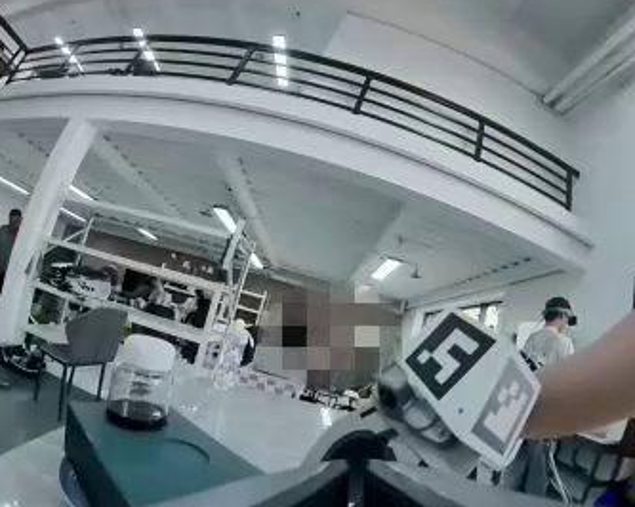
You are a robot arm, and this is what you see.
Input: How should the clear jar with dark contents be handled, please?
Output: Grip gently and keep upright.
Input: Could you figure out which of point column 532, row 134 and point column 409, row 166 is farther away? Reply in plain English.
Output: Point column 532, row 134, it's more distant.
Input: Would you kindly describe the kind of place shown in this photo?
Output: It is a large indoor workspace with a high ceiling, an upper level and shelving in the background.
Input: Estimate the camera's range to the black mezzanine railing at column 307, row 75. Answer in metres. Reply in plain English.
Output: The depth is 3.04 m.
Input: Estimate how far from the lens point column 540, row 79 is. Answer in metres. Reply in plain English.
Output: It's about 3.13 m away.
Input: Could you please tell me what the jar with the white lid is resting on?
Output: The jar is resting on top of a dark green box-like object.
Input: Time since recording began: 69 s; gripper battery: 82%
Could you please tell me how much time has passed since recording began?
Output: 69 seconds have passed since recording began.
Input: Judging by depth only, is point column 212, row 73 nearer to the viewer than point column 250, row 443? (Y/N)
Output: N
